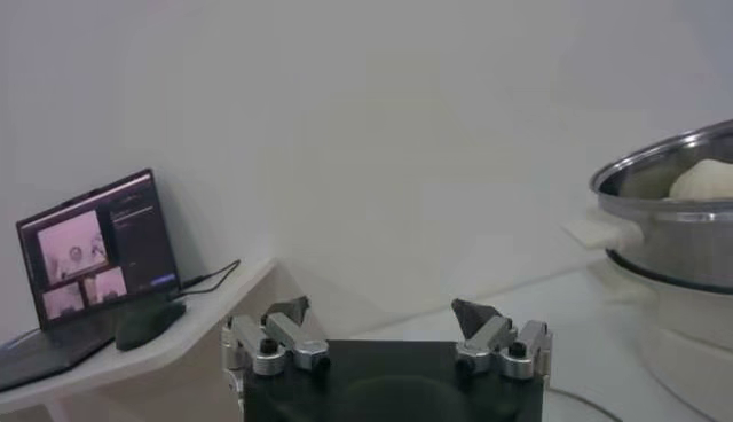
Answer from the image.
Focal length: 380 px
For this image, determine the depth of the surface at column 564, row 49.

The camera is 0.614 meters from the surface at column 564, row 49.

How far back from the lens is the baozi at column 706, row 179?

Roughly 0.391 meters.

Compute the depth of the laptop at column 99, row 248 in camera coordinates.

Roughly 0.762 meters.

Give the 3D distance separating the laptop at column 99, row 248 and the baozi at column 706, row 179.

About 0.983 meters apart.

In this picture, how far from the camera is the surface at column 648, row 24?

About 0.590 meters.

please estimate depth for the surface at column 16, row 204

Estimated at 0.816 meters.

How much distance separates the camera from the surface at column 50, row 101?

0.755 meters or so.

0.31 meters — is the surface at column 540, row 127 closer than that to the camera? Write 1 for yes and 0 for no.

0

